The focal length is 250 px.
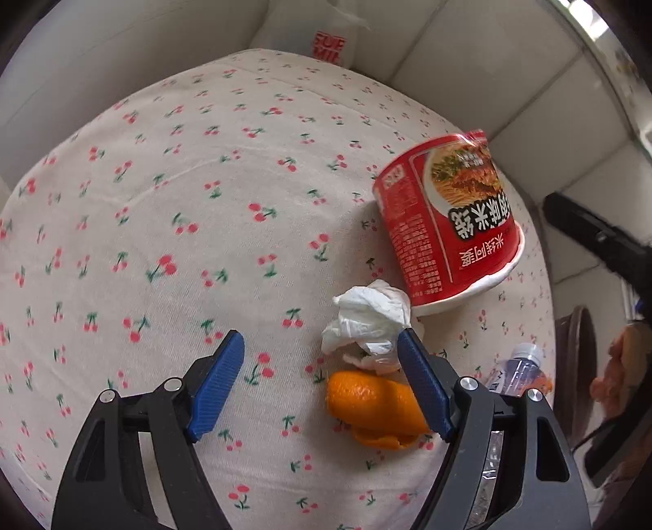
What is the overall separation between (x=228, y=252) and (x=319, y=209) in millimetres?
64

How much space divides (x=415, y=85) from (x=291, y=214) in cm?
78.3

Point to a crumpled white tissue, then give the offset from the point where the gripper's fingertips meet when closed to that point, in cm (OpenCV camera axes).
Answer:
(366,321), offset (2.2, -1.0, -1.3)

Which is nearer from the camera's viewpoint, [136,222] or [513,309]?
[136,222]

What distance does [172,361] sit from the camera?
103 mm

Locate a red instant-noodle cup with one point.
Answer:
[448,220]

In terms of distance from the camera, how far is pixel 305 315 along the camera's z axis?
0.438ft

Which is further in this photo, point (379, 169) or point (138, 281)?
point (379, 169)

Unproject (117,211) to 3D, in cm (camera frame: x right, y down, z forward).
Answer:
(-12.6, -3.6, 11.4)

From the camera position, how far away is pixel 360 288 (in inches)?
4.79

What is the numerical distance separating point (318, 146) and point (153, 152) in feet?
0.409

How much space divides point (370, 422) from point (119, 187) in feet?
0.662

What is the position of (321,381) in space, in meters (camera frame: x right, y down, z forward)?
(0.000, 0.059, 0.124)

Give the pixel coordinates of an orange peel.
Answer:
(375, 403)

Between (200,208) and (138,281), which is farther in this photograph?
(200,208)

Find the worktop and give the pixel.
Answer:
(203, 171)

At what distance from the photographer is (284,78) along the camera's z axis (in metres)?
0.205

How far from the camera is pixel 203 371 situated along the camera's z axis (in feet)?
0.263

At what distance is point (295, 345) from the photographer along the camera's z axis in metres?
0.126

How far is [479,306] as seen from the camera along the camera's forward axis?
0.180 meters

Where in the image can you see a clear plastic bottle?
(515, 371)

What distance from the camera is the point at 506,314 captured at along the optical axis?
0.191 metres
